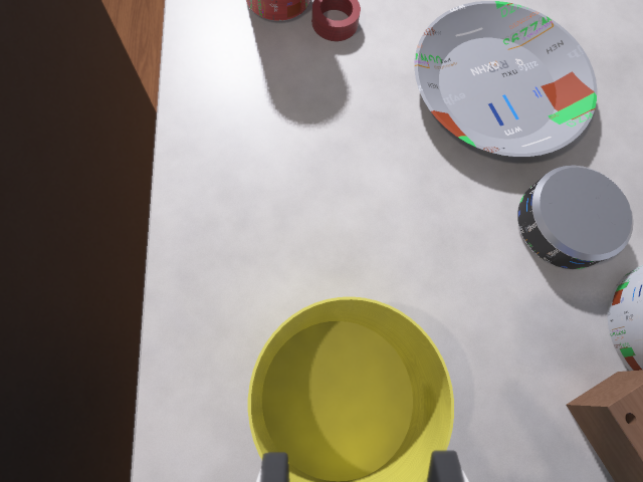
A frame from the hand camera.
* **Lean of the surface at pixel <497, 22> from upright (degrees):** 55 deg
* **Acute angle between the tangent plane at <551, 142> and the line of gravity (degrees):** 54 deg
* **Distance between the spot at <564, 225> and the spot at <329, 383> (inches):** 8.9 inches
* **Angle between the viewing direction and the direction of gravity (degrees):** 18 deg
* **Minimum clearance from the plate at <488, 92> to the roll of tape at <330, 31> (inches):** 2.5 inches
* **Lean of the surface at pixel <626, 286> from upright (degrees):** 5 deg
